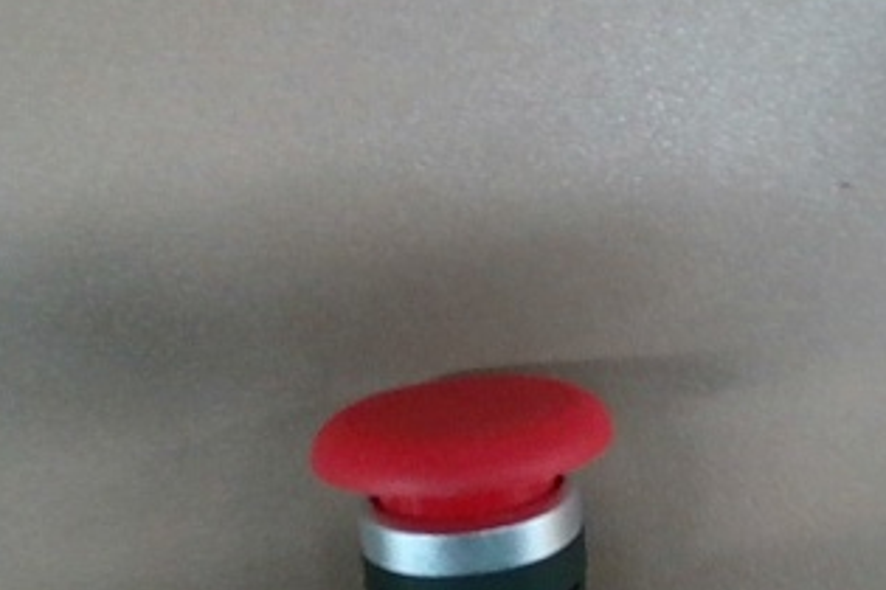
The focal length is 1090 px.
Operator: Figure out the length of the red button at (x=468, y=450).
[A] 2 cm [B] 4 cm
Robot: B
